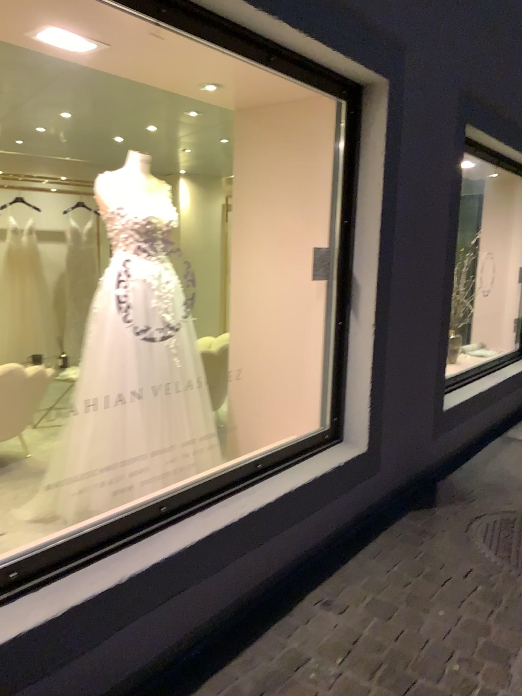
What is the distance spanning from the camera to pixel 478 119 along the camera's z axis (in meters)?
3.64

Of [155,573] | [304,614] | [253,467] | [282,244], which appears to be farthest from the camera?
[282,244]

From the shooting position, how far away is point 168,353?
2.36 metres

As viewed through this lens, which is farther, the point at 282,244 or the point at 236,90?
the point at 282,244

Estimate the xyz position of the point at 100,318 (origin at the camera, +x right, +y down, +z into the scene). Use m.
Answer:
(-0.71, -0.10, 2.59)

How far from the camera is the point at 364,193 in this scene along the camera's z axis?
2707 mm

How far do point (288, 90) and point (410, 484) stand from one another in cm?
216

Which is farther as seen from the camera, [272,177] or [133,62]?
[272,177]

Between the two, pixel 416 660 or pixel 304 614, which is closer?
pixel 416 660

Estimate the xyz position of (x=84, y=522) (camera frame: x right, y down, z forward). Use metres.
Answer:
(-0.55, 0.56, 1.80)

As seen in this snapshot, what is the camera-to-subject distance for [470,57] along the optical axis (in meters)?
3.31

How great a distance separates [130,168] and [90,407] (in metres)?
1.10

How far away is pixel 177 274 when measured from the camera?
195 cm

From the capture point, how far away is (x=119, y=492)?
2.67 m

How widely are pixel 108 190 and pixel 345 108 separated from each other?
1.14 meters

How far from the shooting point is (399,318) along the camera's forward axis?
2.98 meters

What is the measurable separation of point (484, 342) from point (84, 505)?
311 cm

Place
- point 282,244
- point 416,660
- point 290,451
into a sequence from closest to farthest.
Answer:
point 416,660, point 290,451, point 282,244

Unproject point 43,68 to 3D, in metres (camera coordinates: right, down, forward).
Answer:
(-1.09, -1.37, 2.92)

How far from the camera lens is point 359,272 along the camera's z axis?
2766 millimetres

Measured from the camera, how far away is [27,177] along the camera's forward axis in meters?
4.75

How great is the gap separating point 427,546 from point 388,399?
72 cm

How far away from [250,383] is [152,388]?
69 cm
